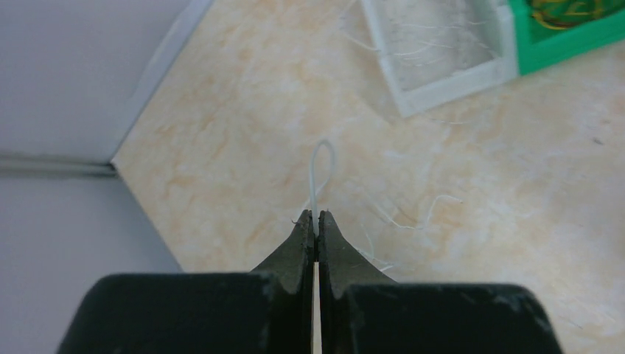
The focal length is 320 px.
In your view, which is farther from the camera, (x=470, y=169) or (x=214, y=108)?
(x=214, y=108)

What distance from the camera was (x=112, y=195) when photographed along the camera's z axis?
0.61m

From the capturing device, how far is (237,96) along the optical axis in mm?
492

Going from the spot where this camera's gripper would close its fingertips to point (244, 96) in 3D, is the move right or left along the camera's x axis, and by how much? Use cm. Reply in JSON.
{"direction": "left", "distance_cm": 11.2}

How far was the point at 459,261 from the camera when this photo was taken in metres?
0.36

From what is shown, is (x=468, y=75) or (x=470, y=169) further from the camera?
(x=470, y=169)

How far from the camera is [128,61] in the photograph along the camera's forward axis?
1.762 ft

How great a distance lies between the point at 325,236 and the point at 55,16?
0.54 m

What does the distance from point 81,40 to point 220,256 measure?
15.11 inches

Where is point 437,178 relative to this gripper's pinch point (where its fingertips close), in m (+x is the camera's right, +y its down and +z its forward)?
(0.139, -0.017, 0.220)

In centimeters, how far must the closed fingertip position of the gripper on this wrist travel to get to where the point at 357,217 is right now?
26.5

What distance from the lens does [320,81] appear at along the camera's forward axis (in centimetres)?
43.5

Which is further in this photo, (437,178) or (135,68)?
(135,68)

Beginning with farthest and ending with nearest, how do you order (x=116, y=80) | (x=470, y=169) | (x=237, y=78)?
(x=116, y=80) > (x=237, y=78) > (x=470, y=169)

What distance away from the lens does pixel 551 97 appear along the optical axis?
0.33 m

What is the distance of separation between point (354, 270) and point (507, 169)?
1.072 ft

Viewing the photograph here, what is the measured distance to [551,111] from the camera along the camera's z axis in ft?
1.07

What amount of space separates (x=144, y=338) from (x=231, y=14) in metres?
0.56

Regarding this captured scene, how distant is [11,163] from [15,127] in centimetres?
5.8

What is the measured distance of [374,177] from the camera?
40.0 cm

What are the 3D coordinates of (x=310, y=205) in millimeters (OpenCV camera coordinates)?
(-9, 38, 431)

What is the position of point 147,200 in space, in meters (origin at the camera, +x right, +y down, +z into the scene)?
(-0.304, 0.043, 0.567)

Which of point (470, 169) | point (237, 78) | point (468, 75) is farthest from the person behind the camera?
point (237, 78)

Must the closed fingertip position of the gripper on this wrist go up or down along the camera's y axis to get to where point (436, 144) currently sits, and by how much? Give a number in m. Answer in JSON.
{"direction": "up", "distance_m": 0.058}

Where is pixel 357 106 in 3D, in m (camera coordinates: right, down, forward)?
(0.051, -0.091, 0.412)

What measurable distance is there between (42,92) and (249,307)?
0.62 m

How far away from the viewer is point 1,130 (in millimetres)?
478
